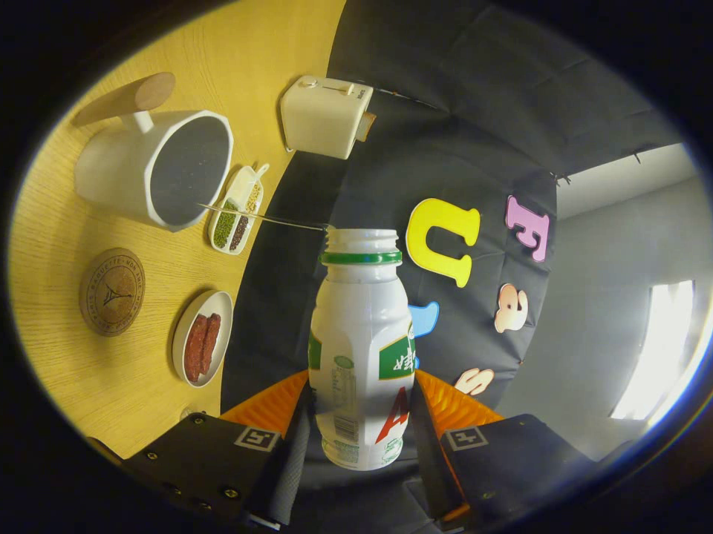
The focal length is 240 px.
Give me the depth of the spot at (376, 345). Give it in centimeters. Number only. -> 9.6
depth of the spot at (454, 272)
Give it in centimeters. Number only. -> 81.3
Say the depth of the spot at (552, 391). Give it in centimeters. Number only. -> 91.5
I'd like the distance from the camera to the spot at (249, 312). Give it in centimeters. Number only. -> 66.3
So how far is the spot at (249, 312) from the spot at (552, 391)? Give it in centimeters. Number only. -> 168.1
Ranking the spot at (401, 202) and the spot at (264, 162) by distance from the camera, which comes out farther? -> spot at (401, 202)
